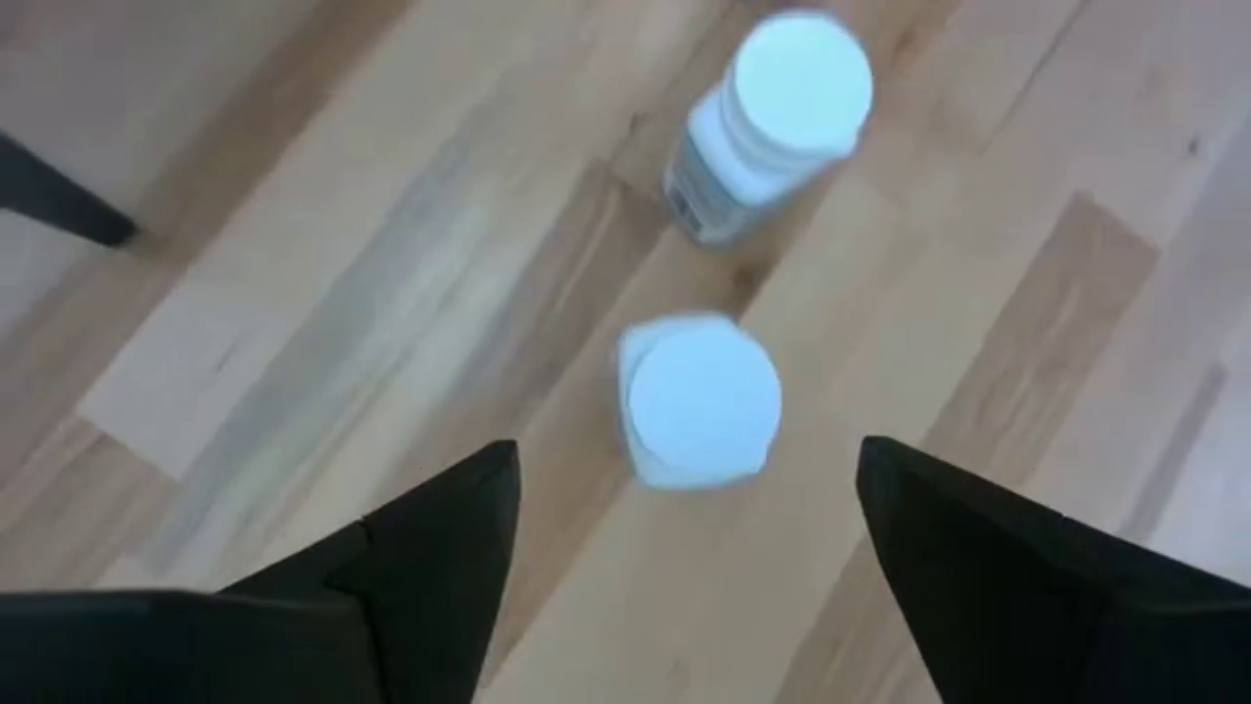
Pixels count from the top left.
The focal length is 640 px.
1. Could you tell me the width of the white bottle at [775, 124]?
About 38 mm, judging by the image.
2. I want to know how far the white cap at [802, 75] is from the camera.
It's roughly 169 mm from the lens.
